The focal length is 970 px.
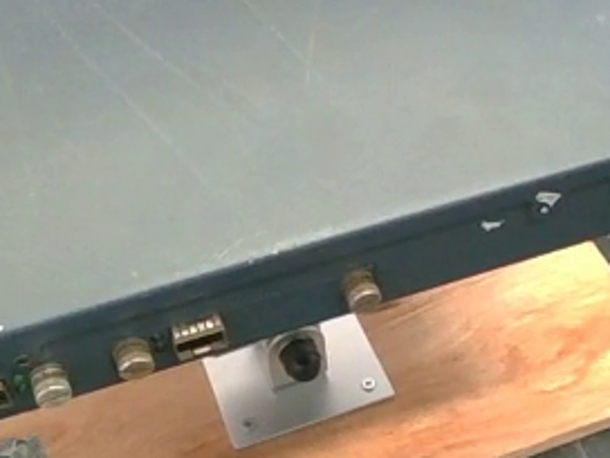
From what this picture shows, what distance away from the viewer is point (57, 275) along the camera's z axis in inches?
10.27

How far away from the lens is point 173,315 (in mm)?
266

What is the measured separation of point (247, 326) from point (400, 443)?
288 millimetres

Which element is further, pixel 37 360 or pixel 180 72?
pixel 180 72

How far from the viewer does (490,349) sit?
1.928 feet

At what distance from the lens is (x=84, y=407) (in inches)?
22.71

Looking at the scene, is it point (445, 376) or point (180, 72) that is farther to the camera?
point (445, 376)

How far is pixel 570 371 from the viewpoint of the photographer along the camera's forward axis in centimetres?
57.3

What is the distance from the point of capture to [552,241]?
0.996 feet

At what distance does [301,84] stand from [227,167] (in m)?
0.039

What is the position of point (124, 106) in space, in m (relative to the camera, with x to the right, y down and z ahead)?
(-0.054, -0.036, 0.299)

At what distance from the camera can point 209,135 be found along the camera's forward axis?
29.1 cm

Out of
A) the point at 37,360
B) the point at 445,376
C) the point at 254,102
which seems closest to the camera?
the point at 37,360

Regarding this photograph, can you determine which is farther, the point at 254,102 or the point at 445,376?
the point at 445,376

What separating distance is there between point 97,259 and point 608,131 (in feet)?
0.496

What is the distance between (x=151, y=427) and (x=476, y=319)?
210 millimetres

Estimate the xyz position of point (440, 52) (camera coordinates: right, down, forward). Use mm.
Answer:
(43, -54, 310)

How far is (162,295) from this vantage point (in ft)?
0.852

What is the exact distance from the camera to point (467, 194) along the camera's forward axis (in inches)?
10.77

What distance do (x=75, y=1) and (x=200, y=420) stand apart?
30.0cm

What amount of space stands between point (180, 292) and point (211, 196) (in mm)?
31

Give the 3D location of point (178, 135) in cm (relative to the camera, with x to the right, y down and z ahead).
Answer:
(-3.7, -2.6, 29.1)

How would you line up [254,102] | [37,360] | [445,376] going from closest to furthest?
[37,360], [254,102], [445,376]
